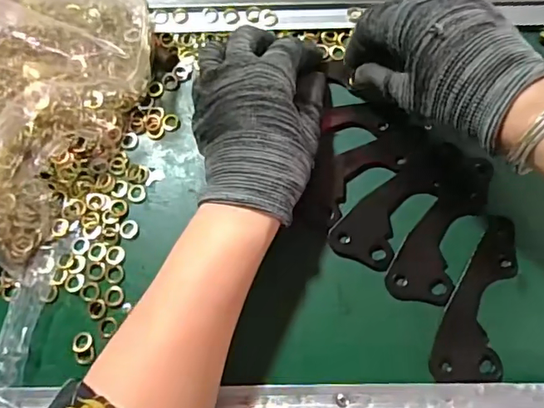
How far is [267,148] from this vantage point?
0.29m

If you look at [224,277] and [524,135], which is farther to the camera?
[224,277]

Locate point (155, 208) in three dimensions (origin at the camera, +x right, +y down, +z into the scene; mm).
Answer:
(-80, 2, 355)

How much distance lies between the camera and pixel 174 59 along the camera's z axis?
0.38 meters

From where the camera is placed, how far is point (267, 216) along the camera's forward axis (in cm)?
29.0

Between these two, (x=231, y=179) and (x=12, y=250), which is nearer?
(x=231, y=179)

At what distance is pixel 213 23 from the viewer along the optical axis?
378 mm

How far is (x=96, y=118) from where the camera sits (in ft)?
1.15

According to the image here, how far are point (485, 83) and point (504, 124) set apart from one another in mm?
23

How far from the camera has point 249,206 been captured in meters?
0.29

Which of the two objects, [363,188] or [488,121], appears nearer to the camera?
[488,121]

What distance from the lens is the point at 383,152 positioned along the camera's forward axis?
353 mm

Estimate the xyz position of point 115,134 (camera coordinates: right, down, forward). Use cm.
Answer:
(-11.1, -5.1, 35.9)

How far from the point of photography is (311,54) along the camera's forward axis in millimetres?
342

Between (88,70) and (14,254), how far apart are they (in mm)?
132

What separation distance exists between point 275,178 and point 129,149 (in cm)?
12.9

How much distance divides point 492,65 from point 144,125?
0.24 metres

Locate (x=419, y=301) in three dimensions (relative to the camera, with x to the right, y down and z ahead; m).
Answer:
(0.094, 0.061, 0.325)

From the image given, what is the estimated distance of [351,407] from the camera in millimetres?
314

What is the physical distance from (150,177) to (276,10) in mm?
158

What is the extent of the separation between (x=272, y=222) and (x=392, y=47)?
0.398 ft

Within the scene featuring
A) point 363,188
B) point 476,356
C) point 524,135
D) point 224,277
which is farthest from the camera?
point 363,188

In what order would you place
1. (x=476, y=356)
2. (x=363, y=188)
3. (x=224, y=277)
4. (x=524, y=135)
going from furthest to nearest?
1. (x=363, y=188)
2. (x=476, y=356)
3. (x=224, y=277)
4. (x=524, y=135)
